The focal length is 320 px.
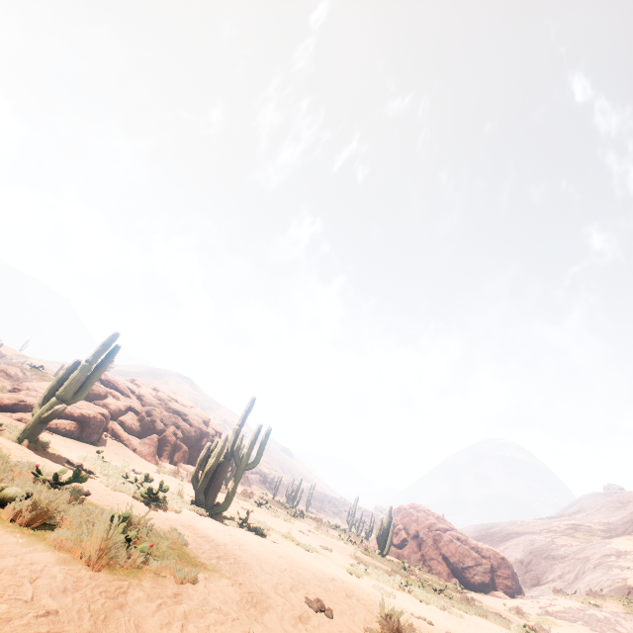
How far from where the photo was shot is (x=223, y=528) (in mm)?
8492

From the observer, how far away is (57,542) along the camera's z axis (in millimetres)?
3600

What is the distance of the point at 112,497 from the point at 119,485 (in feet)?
6.23

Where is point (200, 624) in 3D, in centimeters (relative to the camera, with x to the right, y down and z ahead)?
(-113, 300, 308)

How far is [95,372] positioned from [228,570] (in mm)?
7171

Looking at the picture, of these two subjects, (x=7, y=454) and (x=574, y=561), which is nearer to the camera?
(x=7, y=454)

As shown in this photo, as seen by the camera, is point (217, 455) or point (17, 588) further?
point (217, 455)

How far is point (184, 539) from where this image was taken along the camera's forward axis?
573cm

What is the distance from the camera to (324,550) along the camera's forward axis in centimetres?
1282

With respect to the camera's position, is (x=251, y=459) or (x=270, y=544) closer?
(x=270, y=544)

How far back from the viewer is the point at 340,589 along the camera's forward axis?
713 cm

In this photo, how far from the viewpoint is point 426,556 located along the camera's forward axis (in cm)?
2581

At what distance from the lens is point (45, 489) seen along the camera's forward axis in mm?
5238

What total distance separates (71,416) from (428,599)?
15747mm

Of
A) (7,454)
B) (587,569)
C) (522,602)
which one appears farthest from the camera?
(587,569)

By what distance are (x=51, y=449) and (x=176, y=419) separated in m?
12.7

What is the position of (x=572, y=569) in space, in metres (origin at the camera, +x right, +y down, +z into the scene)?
(28.00, 27.67, 34.66)

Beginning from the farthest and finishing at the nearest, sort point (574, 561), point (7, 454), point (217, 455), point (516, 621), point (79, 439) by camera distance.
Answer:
point (574, 561), point (516, 621), point (79, 439), point (217, 455), point (7, 454)

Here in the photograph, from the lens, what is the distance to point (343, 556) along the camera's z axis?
13.4m

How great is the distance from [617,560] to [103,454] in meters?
46.5

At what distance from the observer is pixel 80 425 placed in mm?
13953

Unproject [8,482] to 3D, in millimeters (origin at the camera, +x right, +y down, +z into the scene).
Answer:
(-4388, 2360, 4508)

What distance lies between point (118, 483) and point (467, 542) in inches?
1111
